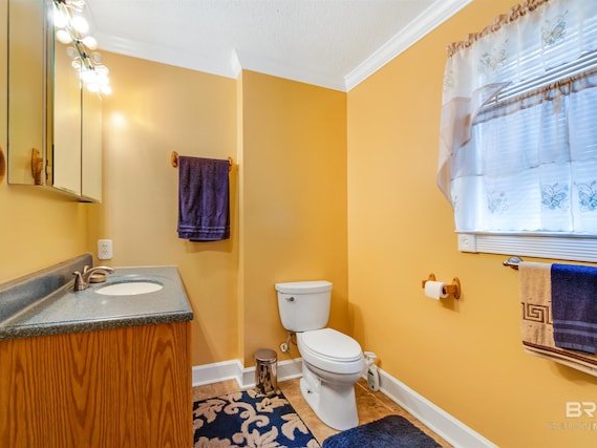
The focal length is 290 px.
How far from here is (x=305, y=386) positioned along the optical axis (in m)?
1.94

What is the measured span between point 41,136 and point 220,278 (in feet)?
4.56

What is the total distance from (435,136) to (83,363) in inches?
72.9

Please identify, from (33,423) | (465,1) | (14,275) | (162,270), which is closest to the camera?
(33,423)

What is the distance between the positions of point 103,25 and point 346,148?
186 centimetres

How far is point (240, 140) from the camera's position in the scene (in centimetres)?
216

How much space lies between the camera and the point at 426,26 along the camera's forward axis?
65.8 inches

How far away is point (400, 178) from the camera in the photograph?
188cm

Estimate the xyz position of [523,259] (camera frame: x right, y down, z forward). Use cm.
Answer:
(97, 15, 124)

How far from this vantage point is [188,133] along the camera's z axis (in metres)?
2.13

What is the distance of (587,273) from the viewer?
101 centimetres

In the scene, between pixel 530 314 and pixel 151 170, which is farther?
pixel 151 170

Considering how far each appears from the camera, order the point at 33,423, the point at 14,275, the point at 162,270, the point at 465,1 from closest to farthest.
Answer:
the point at 33,423 → the point at 14,275 → the point at 465,1 → the point at 162,270

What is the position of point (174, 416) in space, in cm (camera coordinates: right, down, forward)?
(-40, 61, 93)

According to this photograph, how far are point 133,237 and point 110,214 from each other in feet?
0.67

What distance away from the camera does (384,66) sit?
2.02 m

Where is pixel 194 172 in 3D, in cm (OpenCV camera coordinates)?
(-74, -37, 205)

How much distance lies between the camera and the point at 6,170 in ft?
3.05

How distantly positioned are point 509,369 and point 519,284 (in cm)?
42

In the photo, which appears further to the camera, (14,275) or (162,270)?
(162,270)

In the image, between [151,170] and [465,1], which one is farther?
[151,170]

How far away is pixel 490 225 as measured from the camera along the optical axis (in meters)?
1.38

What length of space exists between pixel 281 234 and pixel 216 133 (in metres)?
0.92
